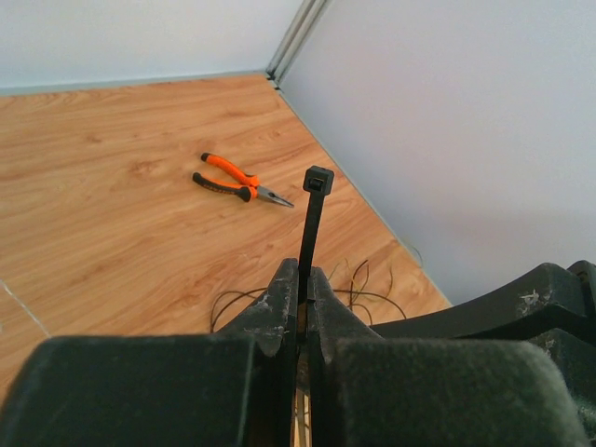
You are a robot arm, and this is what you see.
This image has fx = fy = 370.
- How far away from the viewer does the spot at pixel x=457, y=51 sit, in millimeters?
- roughly 589 mm
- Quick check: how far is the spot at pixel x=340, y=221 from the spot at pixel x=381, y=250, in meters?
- roughly 0.095 m
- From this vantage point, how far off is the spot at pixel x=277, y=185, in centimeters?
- roughly 61.9 cm
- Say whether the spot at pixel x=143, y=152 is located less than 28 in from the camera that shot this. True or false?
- true
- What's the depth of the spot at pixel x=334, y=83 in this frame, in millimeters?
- roughly 753 mm
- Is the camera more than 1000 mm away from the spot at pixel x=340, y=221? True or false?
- false
